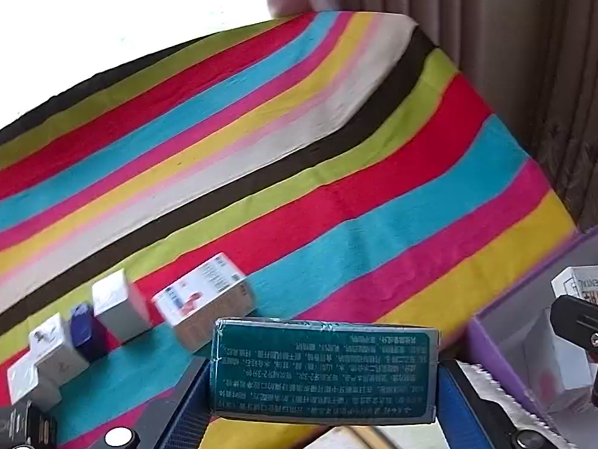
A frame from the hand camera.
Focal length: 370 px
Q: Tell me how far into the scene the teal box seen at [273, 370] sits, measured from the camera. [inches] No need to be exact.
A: The camera is 4 in from the teal box seen at [273, 370].
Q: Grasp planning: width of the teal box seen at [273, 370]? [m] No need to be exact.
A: About 0.03 m across.
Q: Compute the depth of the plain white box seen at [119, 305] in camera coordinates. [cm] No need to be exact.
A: I'd estimate 26 cm.
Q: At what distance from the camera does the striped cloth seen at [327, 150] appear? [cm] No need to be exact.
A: Estimated at 45 cm.
